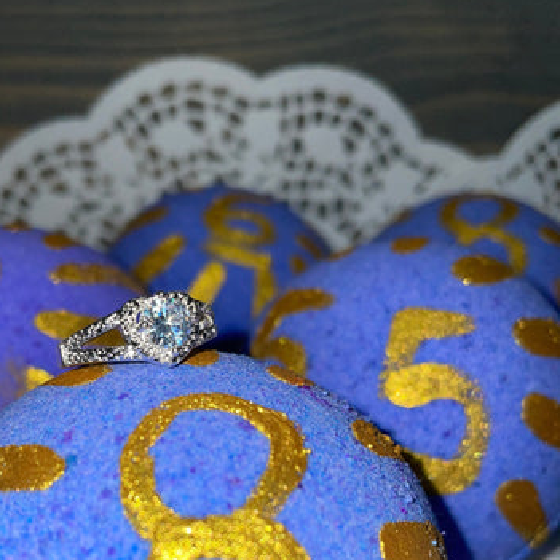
(1) Which one is less deep in the scene, the gold painted number 5 or the silver ring seen at (145,332)?
Solution: The silver ring
(2) Estimate the distance between the camera and the clear gemstone seen at (165,323).
Solution: 0.189 m
(3) How long is the gold painted number 5 at its longest point?
Solution: 0.029 m
